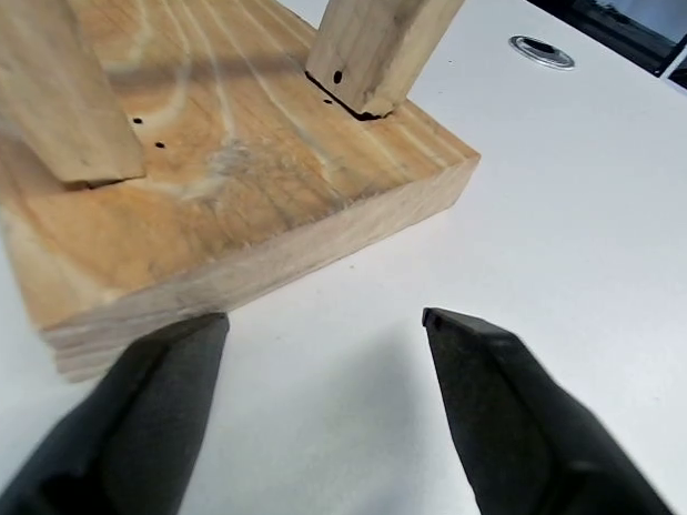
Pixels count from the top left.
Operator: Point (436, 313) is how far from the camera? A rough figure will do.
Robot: approx. 9 cm
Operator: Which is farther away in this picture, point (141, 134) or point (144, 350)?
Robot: point (141, 134)
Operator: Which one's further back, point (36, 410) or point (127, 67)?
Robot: point (127, 67)
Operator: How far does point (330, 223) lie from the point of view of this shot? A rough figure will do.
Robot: approx. 11 cm
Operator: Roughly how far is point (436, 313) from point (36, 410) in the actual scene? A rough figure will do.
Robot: approx. 11 cm
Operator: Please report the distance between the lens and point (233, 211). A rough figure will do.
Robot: approx. 10 cm
